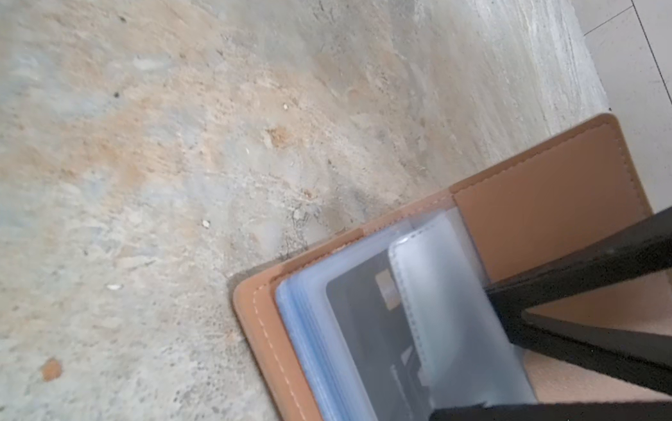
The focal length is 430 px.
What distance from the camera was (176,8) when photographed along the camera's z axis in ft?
0.40

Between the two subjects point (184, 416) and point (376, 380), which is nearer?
point (184, 416)

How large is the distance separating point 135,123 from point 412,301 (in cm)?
9.3

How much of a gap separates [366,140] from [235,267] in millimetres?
82

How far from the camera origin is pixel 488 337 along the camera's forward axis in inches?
6.37

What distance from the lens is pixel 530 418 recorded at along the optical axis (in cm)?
9.9

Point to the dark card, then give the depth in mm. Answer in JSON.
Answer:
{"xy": [379, 344], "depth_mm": 121}

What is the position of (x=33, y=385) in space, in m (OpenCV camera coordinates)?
(-0.053, 0.028, 0.067)

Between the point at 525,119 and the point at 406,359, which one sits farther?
the point at 525,119

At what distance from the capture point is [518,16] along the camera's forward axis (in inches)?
15.04

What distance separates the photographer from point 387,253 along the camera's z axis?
13.7 cm

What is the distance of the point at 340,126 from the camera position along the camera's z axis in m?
0.16

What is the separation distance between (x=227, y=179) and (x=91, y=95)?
3.6 cm

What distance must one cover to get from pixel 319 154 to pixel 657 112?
589mm

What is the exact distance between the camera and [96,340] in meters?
0.08

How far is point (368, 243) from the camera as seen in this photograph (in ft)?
0.44

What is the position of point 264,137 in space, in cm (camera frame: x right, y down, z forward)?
(-2.2, -2.0, 12.9)

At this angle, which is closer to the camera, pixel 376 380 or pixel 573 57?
pixel 376 380
